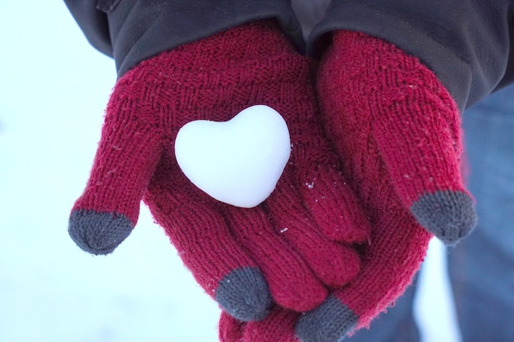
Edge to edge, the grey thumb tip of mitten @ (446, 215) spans 25 millimeters.
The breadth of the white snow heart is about 49 millimeters.
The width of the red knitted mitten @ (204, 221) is 116 millimeters.
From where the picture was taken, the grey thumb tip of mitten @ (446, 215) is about 307 millimeters away.
